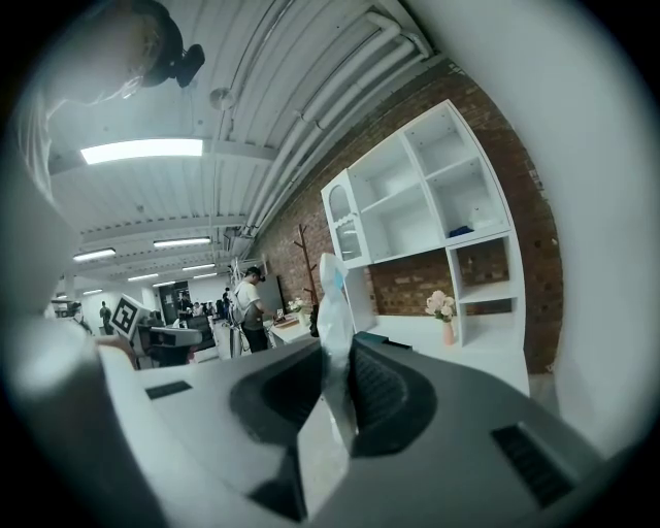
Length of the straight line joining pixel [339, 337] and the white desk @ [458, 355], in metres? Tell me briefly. approx 0.81 meters
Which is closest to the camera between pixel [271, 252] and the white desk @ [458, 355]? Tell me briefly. The white desk @ [458, 355] is nearer.
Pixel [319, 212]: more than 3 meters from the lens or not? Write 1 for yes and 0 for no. 0
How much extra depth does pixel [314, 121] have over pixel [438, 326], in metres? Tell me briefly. My estimate is 0.28 meters.
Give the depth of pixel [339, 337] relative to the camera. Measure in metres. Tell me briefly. Its depth is about 0.10 meters.
